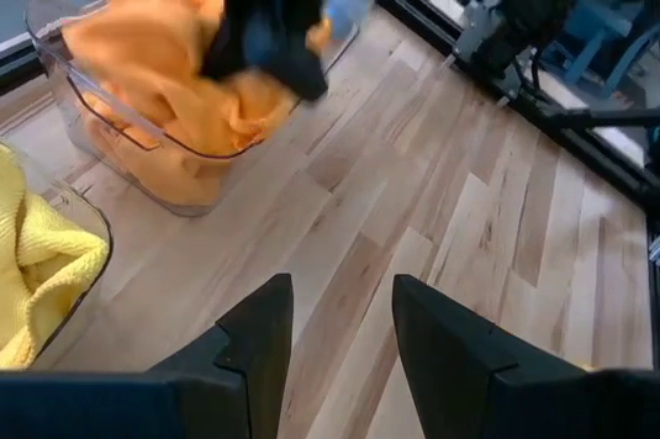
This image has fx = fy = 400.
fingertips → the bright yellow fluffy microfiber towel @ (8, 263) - 20.2 centimeters.
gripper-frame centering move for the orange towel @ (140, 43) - 13.1 centimeters to the left / 8.1 centimeters up.
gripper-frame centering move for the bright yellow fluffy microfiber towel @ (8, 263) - 17.4 centimeters to the left / 3.6 centimeters down.
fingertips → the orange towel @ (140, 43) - 25.9 centimeters.
